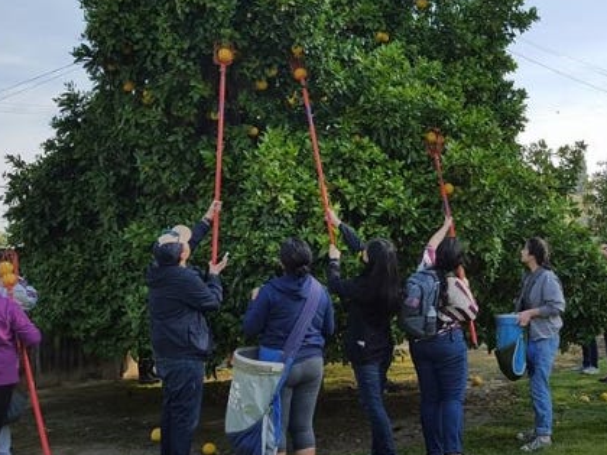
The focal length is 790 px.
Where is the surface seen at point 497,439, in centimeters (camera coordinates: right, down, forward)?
(167, 183, 679)

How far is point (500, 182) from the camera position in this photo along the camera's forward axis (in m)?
7.18

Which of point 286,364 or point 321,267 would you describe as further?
point 321,267

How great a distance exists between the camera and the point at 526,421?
7522mm

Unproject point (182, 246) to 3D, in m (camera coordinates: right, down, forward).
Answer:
(-0.81, 0.13, 5.34)

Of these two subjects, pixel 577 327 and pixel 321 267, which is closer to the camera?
pixel 321 267

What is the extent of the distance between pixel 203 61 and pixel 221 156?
38.3 inches

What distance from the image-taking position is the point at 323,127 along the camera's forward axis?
24.0 ft

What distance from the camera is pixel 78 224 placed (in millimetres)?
7840

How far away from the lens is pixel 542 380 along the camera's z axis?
251 inches

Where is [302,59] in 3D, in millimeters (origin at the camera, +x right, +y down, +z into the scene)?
(-6, -1491, 7052)

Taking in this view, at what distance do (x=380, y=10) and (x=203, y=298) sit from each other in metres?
4.68

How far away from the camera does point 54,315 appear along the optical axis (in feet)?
24.5

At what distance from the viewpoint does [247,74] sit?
701 centimetres

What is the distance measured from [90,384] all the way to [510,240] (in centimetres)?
629

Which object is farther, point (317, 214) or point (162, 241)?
point (317, 214)

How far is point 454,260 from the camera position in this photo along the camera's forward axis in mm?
5850

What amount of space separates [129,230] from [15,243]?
1918 mm

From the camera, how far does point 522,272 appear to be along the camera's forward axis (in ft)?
24.5

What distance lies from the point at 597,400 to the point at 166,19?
5883 millimetres

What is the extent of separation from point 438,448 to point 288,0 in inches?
153

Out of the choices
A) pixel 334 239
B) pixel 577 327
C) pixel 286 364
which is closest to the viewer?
pixel 286 364

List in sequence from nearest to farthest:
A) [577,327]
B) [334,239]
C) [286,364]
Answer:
[286,364] < [334,239] < [577,327]
